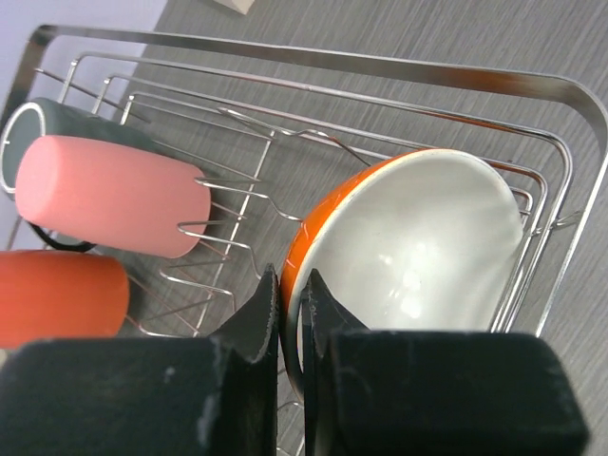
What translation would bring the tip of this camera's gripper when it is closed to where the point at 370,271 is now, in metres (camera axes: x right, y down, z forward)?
(0.034, 0.001, 0.023)

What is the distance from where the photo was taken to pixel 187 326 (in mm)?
317

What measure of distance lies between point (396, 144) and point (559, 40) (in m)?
0.106

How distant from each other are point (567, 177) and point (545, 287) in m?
0.060

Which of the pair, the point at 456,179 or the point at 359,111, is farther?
the point at 359,111

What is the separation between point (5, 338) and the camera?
0.798 feet

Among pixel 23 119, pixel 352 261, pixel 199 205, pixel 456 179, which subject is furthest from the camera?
pixel 23 119

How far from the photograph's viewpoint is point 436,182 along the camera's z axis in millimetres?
145

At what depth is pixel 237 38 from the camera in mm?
344

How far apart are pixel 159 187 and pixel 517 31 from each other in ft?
0.776

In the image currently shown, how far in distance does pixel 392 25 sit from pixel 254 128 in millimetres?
131

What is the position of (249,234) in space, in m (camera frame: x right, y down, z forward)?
(-0.045, 0.003, 0.300)

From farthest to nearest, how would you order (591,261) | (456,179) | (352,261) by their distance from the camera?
(591,261), (352,261), (456,179)

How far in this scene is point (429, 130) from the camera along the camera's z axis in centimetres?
24.0

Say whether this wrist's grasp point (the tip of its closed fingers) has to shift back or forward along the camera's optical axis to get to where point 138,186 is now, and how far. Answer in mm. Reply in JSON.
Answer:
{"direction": "forward", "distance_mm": 68}

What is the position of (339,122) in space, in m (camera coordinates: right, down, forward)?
(0.026, -0.080, 0.275)

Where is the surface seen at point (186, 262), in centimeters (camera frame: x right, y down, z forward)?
(-10.5, 2.9, 33.0)

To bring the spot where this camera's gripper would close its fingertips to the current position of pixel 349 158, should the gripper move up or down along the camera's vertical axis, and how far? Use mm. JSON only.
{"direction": "up", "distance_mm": 69}

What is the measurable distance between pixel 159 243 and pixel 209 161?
11.4 cm

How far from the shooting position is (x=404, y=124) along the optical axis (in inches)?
9.82

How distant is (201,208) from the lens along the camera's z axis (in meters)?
0.254

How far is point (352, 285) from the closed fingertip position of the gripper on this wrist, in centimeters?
3.3

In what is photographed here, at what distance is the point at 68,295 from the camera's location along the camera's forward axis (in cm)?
26.4

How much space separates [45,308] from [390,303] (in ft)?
0.763

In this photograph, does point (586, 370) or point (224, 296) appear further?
point (224, 296)

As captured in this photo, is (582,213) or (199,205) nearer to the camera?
(582,213)

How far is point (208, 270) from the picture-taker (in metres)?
0.316
